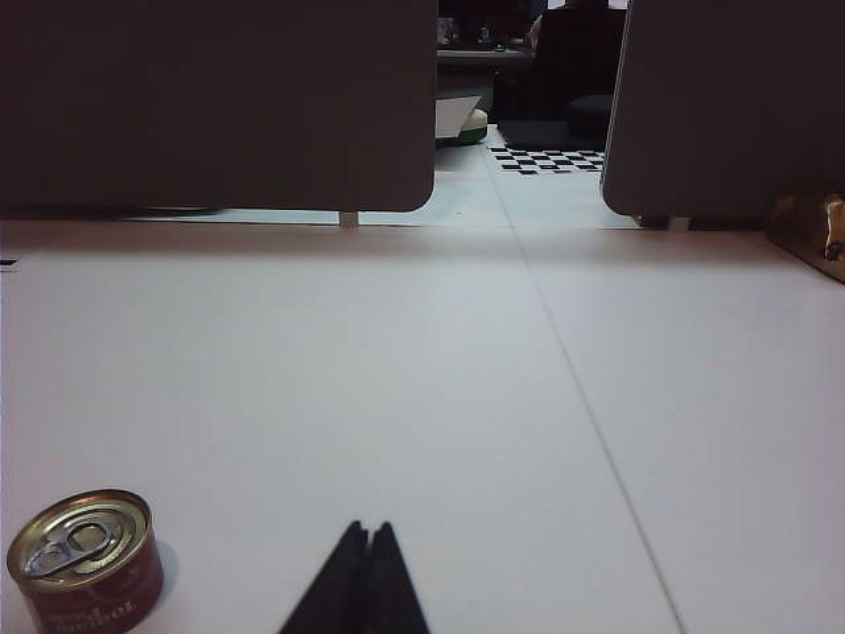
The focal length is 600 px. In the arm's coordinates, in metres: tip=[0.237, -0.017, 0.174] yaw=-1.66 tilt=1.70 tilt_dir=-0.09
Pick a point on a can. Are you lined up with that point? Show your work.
Can: pixel (83, 562)
Going straight down, the gripper lands: below the image
Gap right in the image ≈ -0.129 m
Gap up in the image ≈ 0.107 m
Image right, in the arm's axes = (cos(yaw), sin(yaw)) = (cos(-1.66), sin(-1.66)) = (-0.089, -0.996)
Image up, in the arm's axes = (-sin(yaw), cos(yaw)) = (0.996, -0.089)
Move = gap right * image right + gap up * image up = -0.129 * (-0.089, -0.996) + 0.107 * (0.996, -0.089) = (0.118, 0.119) m
Target = tip + move = (0.237, -0.017) + (0.118, 0.119) = (0.355, 0.102) m
Distance to move = sqrt(0.118^2 + 0.119^2) = 0.168 m
Lined up (within 0.02 m)? 0.168 >= 0.02, so no
